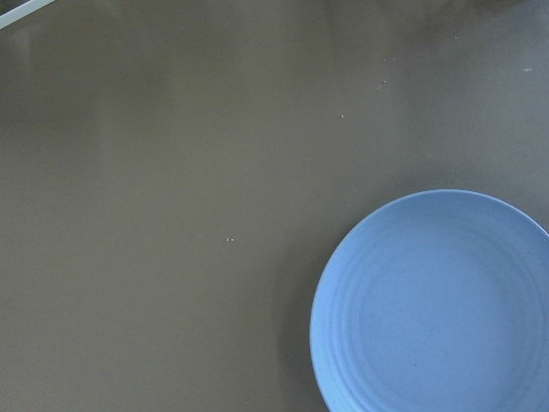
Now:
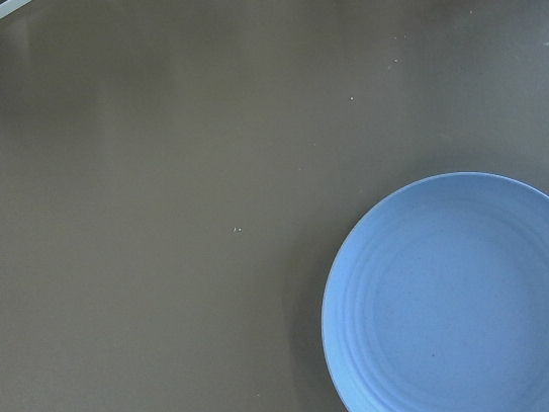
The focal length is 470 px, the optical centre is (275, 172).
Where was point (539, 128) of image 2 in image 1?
[518, 149]
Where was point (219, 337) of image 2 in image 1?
[209, 345]
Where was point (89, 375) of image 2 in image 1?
[79, 381]
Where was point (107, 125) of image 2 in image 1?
[105, 135]
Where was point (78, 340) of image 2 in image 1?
[69, 346]
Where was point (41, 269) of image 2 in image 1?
[35, 275]
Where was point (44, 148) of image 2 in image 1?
[42, 156]
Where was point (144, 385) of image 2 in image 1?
[133, 391]
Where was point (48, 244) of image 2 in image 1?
[42, 251]
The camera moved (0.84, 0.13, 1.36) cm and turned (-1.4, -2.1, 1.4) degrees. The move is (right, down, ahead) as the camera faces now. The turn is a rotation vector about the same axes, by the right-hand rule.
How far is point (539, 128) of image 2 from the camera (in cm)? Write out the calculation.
Same point in image 1: (518, 149)
Lens distortion: small
Corrected for the turn = (518, 149) rotated by (1.4, 2.1, -1.4) degrees = (540, 131)
Disparity in y = 131 − 128 = 3 px, too small to triangulate
Estimated depth ≈ 38.7 cm
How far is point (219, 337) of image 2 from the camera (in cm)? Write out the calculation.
Same point in image 1: (209, 345)
Lens distortion: small
Corrected for the turn = (209, 345) rotated by (1.4, 2.1, -1.4) degrees = (231, 333)
Disparity in x = 231 − 219 = 12 px
Pixels from centre = 231 − 275 = -44 px
Depth = (focal length × move right − pixels from centre × move ahead) ÷ disparity = (470 × 0.84 − (-44) × 1.36) ÷ 12 = (394.8 − (-59.84)) ÷ 12 = 454.64 ÷ 12 = 37.9 cm
